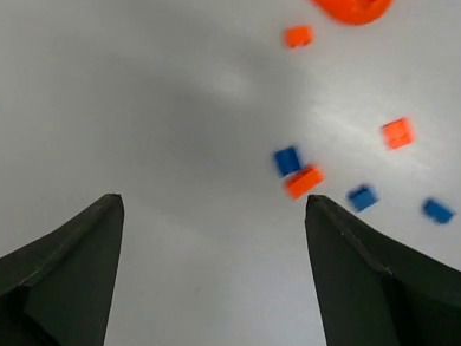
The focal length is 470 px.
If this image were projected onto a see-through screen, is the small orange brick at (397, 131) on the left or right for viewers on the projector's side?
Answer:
right
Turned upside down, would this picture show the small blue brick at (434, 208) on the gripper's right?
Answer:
no
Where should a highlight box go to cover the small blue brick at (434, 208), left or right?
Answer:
right
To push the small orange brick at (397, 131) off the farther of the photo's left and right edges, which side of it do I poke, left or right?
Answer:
right
